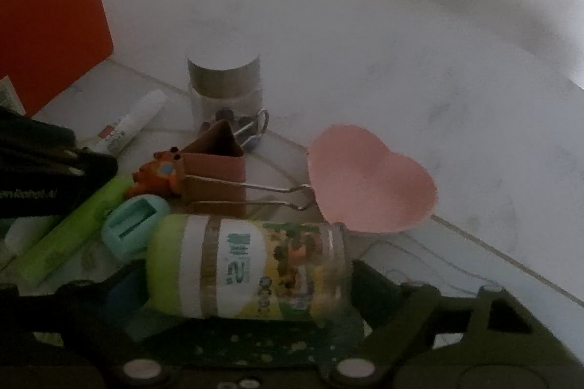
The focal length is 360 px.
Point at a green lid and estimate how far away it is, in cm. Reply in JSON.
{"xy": [164, 266], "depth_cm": 12.7}
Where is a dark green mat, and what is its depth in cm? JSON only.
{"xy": [258, 340], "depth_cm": 15.6}
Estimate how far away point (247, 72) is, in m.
0.17
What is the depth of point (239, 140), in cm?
20.5
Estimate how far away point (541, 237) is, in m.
0.18
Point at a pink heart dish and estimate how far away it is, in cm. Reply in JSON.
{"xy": [370, 184], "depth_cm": 18.6}
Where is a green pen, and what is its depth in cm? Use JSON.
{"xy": [74, 233], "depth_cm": 17.5}
